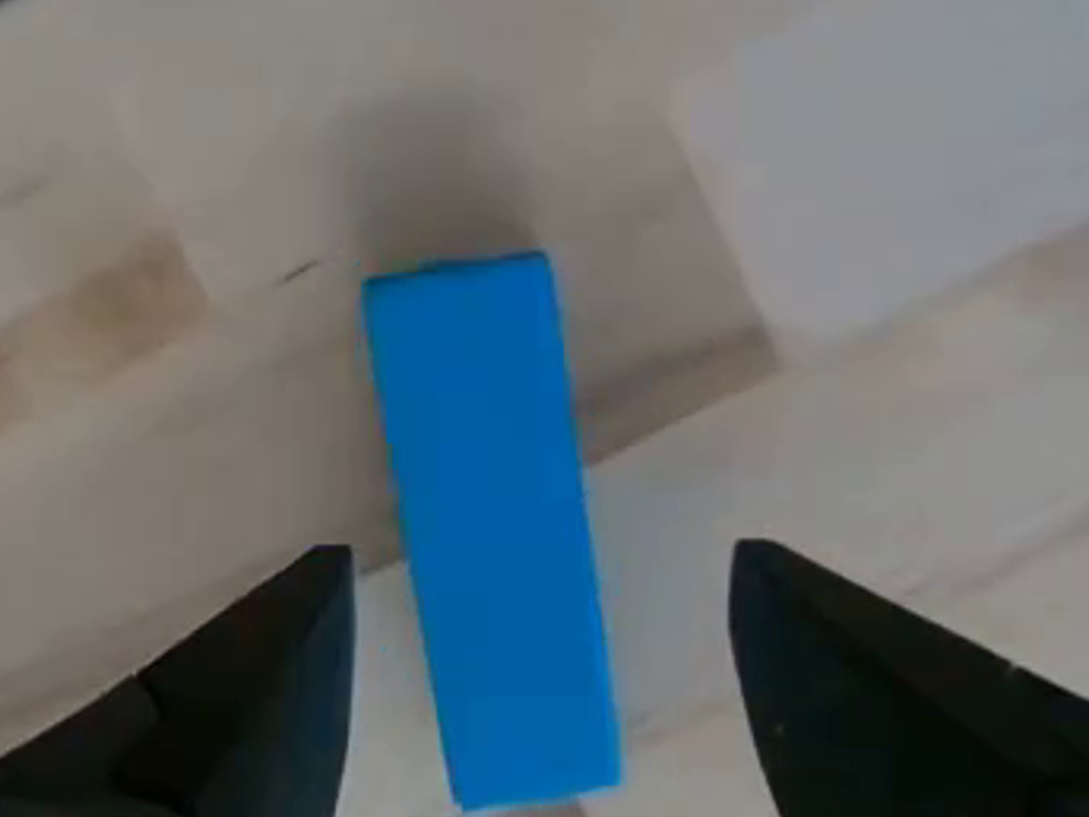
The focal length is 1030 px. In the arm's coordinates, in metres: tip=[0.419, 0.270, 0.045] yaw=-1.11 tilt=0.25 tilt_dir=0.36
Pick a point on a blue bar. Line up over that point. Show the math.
Blue bar: at (495, 524)
Going straight down, the gripper lands at: (531, 521)
Error right in the image ≈ -0.005 m
Error up in the image ≈ -0.001 m
Image right, in the arm's axes = (cos(yaw), sin(yaw)) = (cos(-1.11), sin(-1.11)) = (0.445, -0.896)
Image up, in the arm's axes = (-sin(yaw), cos(yaw)) = (0.896, 0.445)
Move = error right * image right + error up * image up = -0.005 * (0.445, -0.896) + (-0.001) * (0.896, 0.445) = (-0.003, 0.004) m
Target = tip + move = (0.419, 0.270) + (-0.003, 0.004) = (0.416, 0.274) m
Length of the move = sqrt((-0.003)^2 + 0.004^2) = 0.005 m
Lined up before the move (within 0.02 m)? 0.005 < 0.02, so yes
